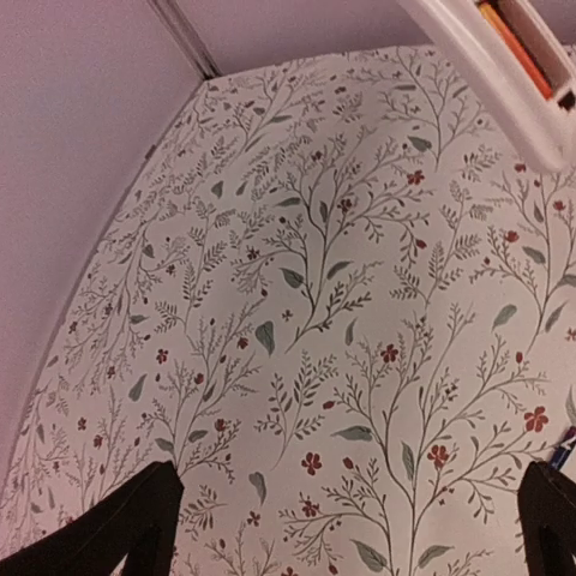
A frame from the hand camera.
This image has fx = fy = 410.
[INFO] the remote from fingertips, gripper axes: right by 5.2 centimeters; up by 10.4 centimeters; forward by 8.5 centimeters
[INFO] fingertips to the dark battery: 21.8 centimeters
